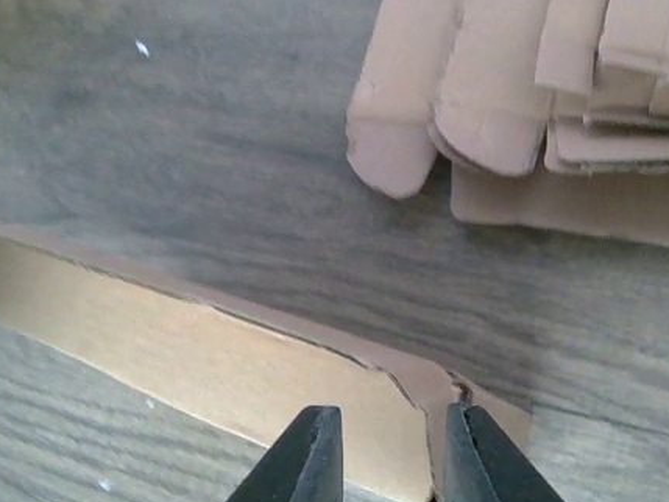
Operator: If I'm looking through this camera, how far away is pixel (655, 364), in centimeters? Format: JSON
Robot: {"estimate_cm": 24.7}
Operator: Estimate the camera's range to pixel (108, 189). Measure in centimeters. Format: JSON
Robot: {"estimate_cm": 40.0}
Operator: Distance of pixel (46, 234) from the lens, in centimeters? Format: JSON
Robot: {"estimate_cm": 41.0}
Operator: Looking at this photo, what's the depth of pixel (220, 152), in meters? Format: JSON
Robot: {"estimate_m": 0.373}
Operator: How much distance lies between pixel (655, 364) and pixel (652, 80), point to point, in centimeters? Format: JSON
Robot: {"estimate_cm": 12.8}
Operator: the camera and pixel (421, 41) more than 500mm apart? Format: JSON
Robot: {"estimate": false}
